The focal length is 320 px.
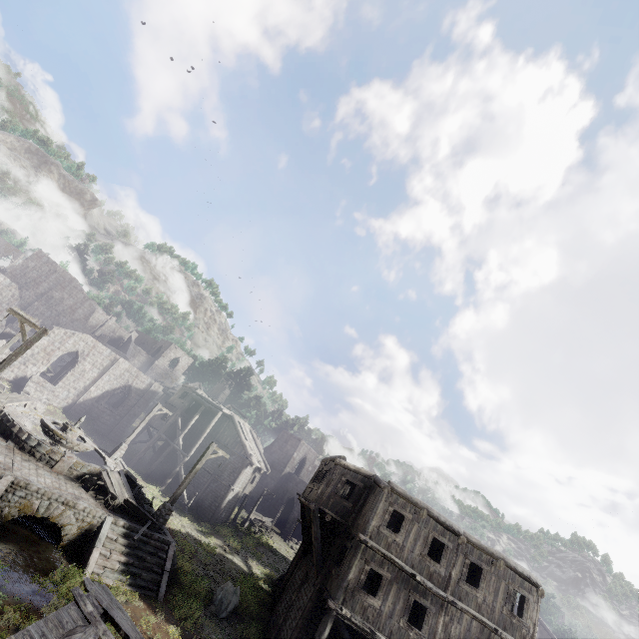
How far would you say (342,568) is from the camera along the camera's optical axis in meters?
15.1

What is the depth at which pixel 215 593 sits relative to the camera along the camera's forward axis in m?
16.9

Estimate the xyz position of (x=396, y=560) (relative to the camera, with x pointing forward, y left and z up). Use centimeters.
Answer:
(1515, -367, -1143)

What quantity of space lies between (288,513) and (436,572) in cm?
3478

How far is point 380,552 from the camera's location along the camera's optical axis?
15125 mm

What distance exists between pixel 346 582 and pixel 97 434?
32812 mm

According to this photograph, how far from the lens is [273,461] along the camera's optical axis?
4653 centimetres

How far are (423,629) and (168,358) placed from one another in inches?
2402

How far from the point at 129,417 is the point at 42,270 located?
92.6ft

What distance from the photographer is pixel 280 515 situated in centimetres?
4528

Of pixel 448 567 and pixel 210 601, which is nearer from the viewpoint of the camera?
pixel 448 567

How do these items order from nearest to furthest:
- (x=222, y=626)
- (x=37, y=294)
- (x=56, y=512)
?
(x=56, y=512)
(x=222, y=626)
(x=37, y=294)

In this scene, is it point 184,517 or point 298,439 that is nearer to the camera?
point 184,517

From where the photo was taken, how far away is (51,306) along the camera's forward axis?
48.1 meters

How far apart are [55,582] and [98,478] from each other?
6909 millimetres

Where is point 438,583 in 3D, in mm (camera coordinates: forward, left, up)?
(15227, -5686, -12586)

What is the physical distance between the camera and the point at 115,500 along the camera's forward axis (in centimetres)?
1512

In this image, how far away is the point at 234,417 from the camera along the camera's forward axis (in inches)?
1432

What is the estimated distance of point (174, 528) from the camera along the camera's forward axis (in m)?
23.8

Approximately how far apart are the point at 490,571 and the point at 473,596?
147cm

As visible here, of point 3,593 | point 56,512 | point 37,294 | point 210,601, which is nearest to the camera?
point 3,593

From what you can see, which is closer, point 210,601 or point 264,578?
point 210,601

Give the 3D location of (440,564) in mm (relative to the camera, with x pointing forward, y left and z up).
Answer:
(15539, -5900, -11921)
